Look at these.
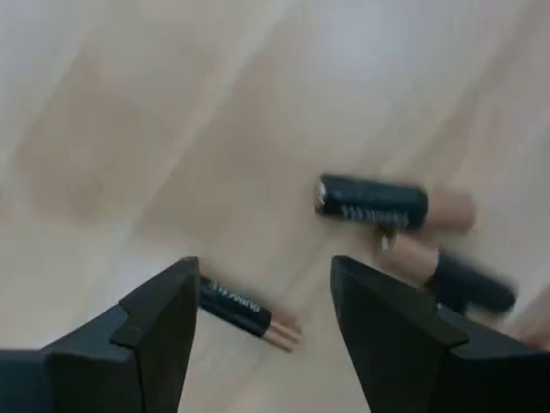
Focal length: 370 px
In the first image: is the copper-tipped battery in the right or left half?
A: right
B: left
A
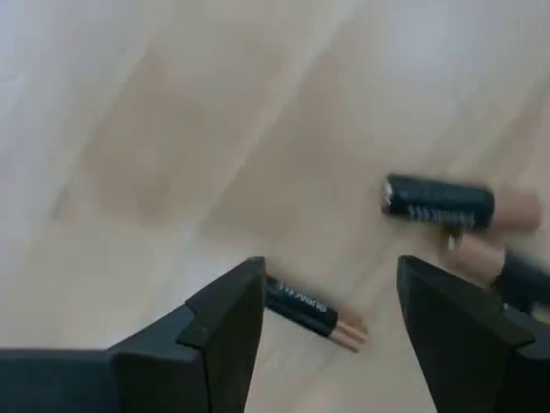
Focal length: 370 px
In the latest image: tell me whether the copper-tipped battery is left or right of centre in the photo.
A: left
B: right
B
